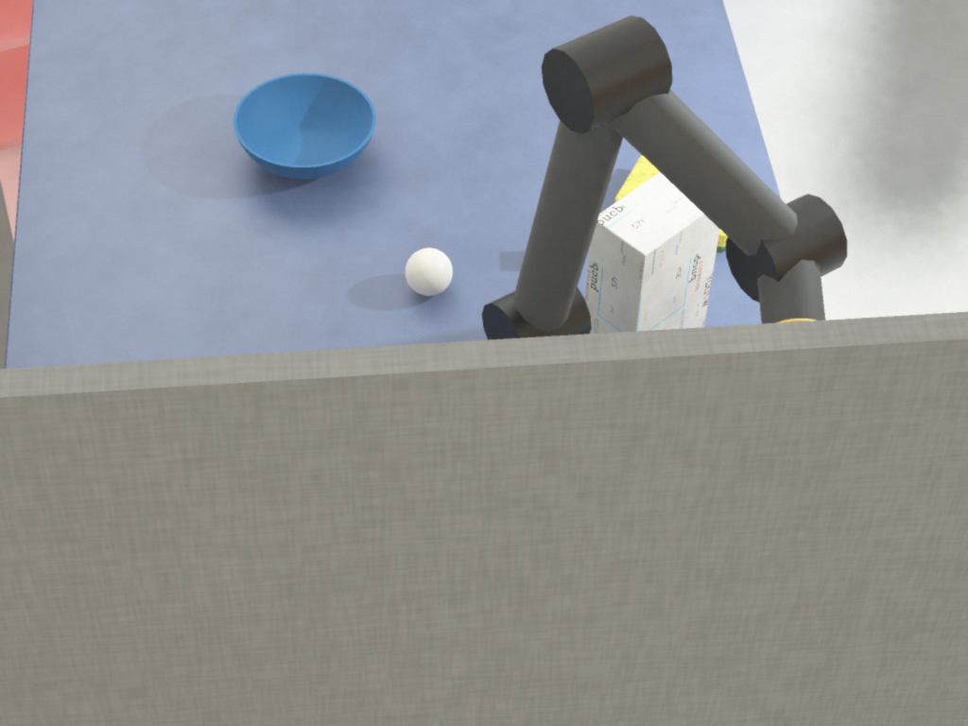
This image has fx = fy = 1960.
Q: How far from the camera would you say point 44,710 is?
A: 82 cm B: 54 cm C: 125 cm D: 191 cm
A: C
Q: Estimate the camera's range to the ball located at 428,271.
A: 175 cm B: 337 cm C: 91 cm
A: A
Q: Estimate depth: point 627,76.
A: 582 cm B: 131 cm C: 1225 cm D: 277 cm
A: B
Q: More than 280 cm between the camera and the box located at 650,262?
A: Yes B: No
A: B
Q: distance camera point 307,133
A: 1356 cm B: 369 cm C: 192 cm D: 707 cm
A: C
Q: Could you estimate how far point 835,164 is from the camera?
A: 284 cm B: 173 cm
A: A
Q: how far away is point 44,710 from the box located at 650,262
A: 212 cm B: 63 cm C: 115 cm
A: B
